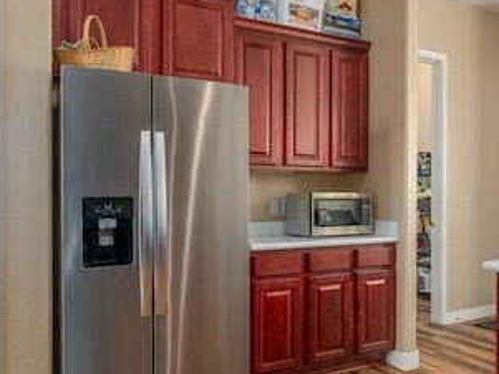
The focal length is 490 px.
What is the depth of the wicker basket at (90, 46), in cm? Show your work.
Edges: (54, 50), (136, 57)
Actual size ≈ 38.3 cm
Size in pixels = √((136 - 54)² + (57 - 50)²) = 82 px
Distance from the camera = focal length × actual size / size in pixels = 490 × 38.3 / 82 = 228.9 cm
